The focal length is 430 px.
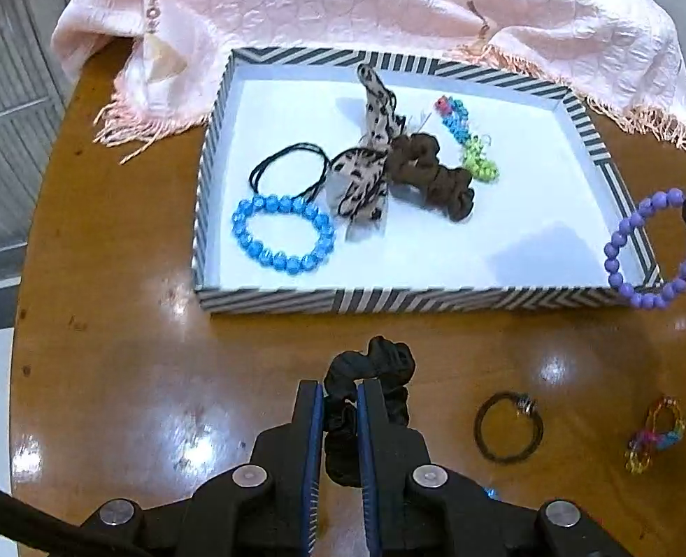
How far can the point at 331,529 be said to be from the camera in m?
0.205

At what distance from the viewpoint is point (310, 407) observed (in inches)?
4.11

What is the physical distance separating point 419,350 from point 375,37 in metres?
0.332

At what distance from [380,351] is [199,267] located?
0.459 feet

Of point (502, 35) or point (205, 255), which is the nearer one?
point (205, 255)

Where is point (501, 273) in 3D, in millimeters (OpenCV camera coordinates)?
(112, -4, 289)

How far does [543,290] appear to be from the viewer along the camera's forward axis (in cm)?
24.6

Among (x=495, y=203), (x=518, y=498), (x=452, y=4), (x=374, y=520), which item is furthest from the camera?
(x=452, y=4)

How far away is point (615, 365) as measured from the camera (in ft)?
0.873

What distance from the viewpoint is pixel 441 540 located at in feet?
0.211

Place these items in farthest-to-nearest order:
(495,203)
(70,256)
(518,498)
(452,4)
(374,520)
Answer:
(452,4), (495,203), (70,256), (518,498), (374,520)

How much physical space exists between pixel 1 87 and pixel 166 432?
81.0 centimetres

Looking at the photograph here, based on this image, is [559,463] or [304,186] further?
[304,186]

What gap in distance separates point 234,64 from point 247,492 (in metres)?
0.344

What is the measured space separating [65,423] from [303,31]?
396 millimetres

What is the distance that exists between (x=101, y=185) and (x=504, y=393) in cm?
32.8

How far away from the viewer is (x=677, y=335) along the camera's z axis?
28.5 centimetres

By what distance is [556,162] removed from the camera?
35.3 centimetres

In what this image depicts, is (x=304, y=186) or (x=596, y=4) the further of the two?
(x=596, y=4)

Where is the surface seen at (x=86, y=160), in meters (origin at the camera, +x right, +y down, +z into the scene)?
(-0.215, -0.100, 0.305)

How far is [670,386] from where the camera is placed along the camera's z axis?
0.262m

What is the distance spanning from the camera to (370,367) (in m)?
0.130

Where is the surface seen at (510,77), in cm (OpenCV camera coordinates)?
(16.0, -19.3, 35.6)
